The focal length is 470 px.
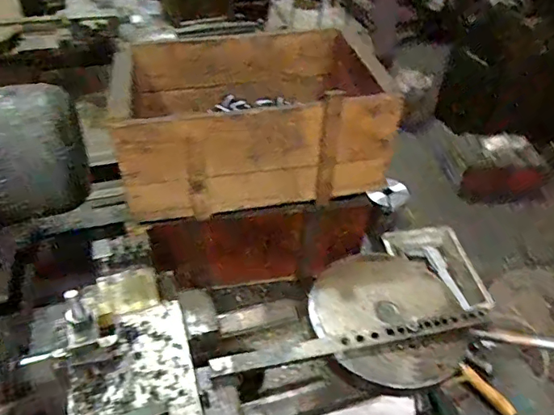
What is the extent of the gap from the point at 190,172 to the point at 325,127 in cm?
17.9

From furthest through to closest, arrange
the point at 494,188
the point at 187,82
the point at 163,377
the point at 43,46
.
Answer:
the point at 494,188 → the point at 43,46 → the point at 187,82 → the point at 163,377

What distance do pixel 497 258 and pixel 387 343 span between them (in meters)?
1.60

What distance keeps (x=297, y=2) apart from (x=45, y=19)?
2.217ft

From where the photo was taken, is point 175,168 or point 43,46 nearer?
point 175,168

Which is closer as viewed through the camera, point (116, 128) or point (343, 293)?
point (116, 128)

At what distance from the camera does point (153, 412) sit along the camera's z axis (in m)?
0.42

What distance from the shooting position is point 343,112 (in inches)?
23.18

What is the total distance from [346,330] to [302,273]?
209 millimetres

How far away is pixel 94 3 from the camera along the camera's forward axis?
117.8 cm

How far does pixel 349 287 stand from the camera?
0.61m

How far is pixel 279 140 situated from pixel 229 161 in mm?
67

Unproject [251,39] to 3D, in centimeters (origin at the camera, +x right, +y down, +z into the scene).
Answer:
(-4.1, -27.1, 76.9)

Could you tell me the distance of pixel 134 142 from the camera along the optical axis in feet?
1.78

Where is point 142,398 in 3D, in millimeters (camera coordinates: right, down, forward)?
(-123, 175, 435)

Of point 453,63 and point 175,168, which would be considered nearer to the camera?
point 175,168

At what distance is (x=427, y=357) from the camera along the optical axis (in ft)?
1.77

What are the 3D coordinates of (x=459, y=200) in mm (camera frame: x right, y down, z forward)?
(812, -30, 2106)

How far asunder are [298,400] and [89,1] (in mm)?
1086

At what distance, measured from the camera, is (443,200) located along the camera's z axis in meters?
2.10

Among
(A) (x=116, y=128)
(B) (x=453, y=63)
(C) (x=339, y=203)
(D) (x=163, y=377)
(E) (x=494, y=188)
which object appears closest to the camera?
(D) (x=163, y=377)

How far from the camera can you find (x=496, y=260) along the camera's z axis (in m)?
1.95

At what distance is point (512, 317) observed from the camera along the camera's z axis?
57.64 inches
